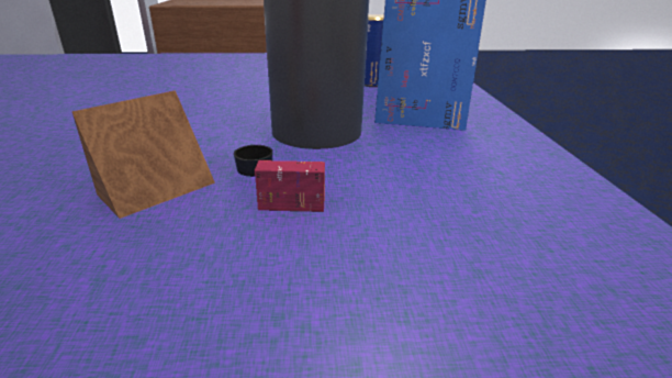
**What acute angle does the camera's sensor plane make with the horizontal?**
around 61 deg

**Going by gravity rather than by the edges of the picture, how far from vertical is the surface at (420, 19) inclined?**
around 11 deg

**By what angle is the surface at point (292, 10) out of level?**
around 90 deg

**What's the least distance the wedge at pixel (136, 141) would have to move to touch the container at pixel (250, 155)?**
around 33 millimeters

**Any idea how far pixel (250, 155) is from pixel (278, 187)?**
around 130 millimeters

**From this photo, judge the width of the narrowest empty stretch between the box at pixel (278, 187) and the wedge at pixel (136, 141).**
around 70 millimeters

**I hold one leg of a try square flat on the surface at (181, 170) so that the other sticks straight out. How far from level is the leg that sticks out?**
around 34 deg

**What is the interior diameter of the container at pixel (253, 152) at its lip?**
around 44 millimeters

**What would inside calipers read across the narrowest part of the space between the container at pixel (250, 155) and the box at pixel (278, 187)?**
around 54 millimeters

